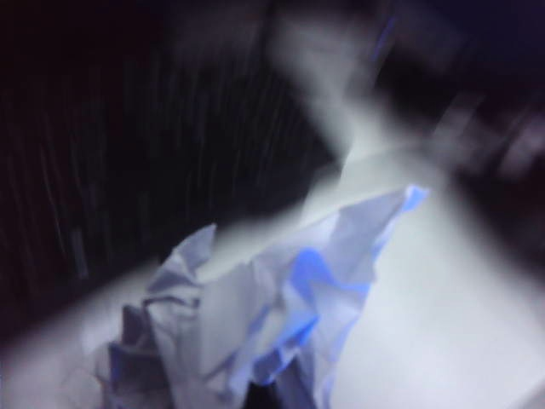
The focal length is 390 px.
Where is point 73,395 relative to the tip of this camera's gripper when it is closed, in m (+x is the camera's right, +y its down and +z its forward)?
(-0.104, 0.067, 0.119)

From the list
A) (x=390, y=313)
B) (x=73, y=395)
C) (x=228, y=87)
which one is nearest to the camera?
(x=73, y=395)

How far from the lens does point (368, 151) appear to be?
1.063 ft

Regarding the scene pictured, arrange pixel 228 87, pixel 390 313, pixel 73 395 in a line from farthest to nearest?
pixel 228 87
pixel 390 313
pixel 73 395

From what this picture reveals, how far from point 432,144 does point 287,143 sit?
0.435 feet

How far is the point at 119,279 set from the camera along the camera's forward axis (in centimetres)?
23.4

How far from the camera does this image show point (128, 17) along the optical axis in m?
0.337

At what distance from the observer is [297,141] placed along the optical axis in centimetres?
29.5

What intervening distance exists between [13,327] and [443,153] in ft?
1.077

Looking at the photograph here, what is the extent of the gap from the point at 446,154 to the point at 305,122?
0.414ft

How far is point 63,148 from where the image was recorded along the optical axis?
0.839 ft

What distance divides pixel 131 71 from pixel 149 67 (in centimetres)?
1.3

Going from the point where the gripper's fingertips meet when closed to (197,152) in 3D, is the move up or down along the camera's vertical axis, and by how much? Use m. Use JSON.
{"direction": "up", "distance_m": 0.076}

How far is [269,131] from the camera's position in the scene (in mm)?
292

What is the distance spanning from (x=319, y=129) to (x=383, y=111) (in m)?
0.079

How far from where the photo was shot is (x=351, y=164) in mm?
316

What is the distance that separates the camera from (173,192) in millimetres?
258

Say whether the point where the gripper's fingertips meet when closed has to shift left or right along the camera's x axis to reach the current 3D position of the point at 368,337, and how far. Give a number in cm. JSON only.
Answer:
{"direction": "right", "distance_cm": 6.6}

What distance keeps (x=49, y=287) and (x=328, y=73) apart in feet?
0.931

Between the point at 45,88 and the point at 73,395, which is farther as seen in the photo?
the point at 45,88

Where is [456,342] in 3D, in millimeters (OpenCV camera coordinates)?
(115, 89, 251)

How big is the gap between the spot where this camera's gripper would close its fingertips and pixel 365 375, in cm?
16.8

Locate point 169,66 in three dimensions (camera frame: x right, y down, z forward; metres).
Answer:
(-0.086, -0.108, 0.300)

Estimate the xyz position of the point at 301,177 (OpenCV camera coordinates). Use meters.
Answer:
(0.016, -0.021, 0.288)

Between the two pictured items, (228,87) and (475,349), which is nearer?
(475,349)

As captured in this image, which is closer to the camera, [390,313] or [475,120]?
[390,313]

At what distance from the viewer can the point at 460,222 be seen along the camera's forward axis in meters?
0.296
